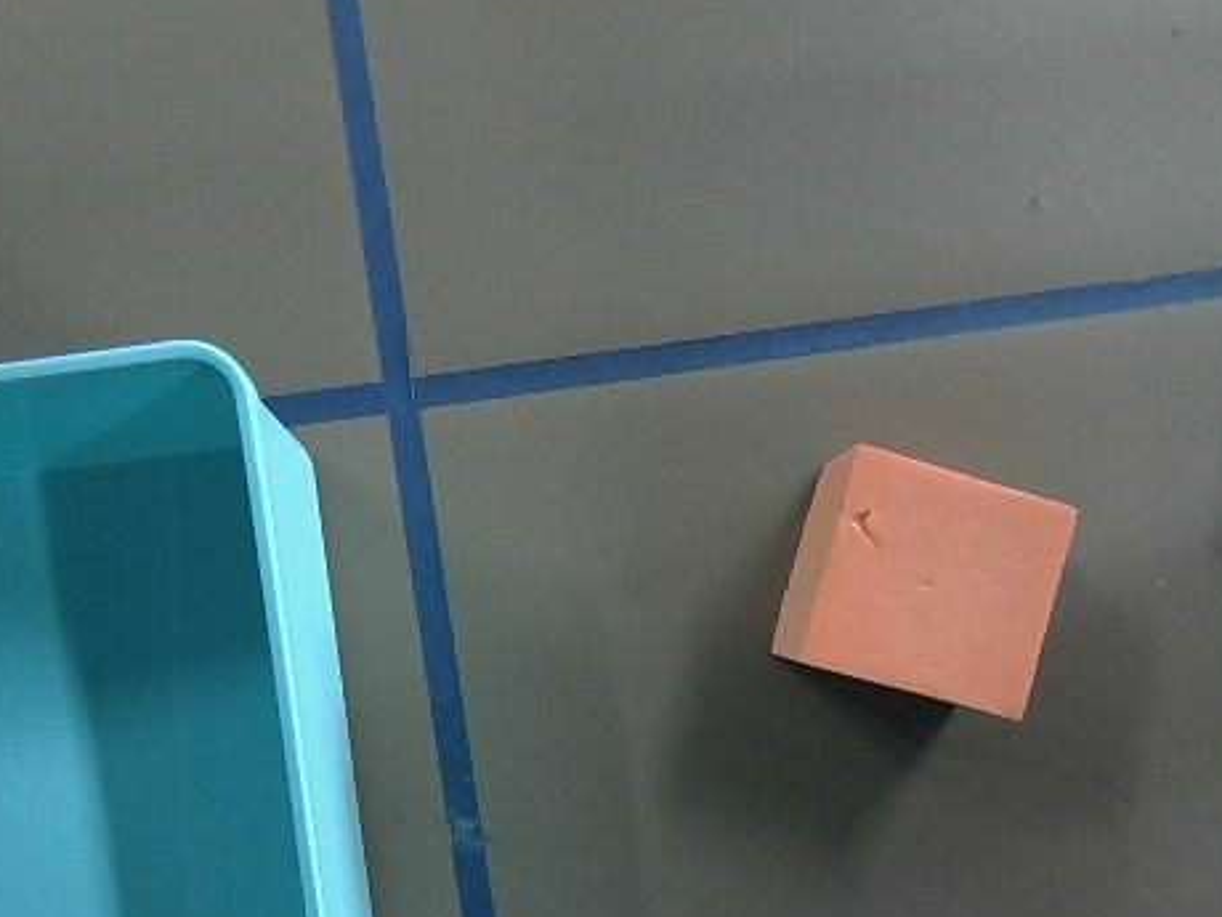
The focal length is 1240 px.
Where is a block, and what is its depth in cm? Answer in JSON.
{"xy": [931, 567], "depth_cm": 33.1}
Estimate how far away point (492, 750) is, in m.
0.38
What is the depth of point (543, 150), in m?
0.38
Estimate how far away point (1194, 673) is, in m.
0.40
